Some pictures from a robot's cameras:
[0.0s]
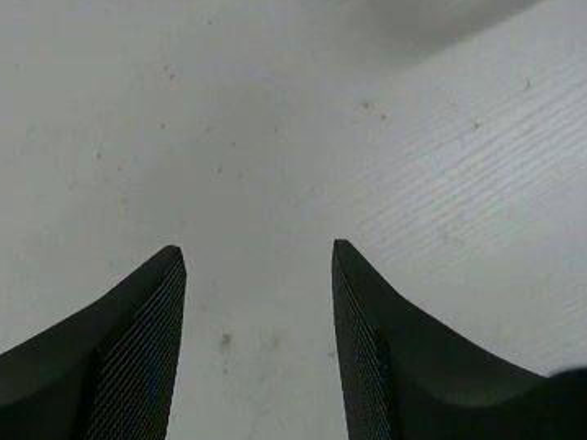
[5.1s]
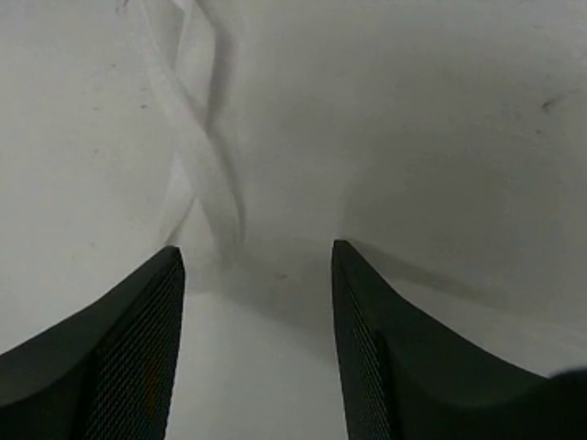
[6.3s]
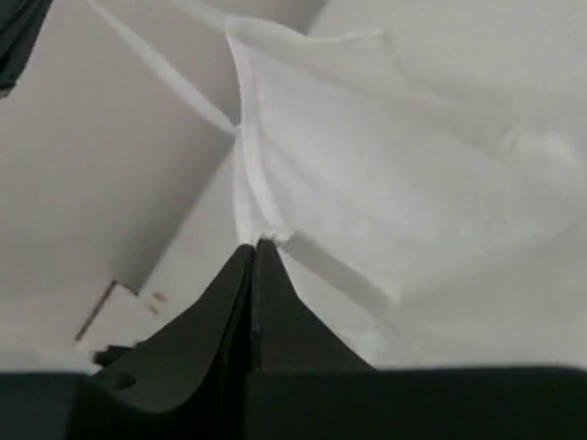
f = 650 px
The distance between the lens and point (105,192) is 0.855 m.
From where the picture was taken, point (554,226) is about 0.505 m away.
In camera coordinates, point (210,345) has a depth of 0.090 m.
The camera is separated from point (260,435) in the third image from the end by 0.391 m.
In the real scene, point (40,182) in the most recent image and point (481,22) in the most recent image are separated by 0.557 m, point to point.
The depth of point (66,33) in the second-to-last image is 0.176 m.
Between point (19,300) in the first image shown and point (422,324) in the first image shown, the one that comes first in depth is point (422,324) in the first image shown.
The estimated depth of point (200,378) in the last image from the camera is 0.077 m.
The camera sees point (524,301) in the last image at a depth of 0.487 m.
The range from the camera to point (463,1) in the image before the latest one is 0.124 m.
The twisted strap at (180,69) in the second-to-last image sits 0.160 m from the camera.
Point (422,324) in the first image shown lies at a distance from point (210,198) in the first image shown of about 0.334 m.
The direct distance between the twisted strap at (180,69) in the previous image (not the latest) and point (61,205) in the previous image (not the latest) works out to 0.063 m.
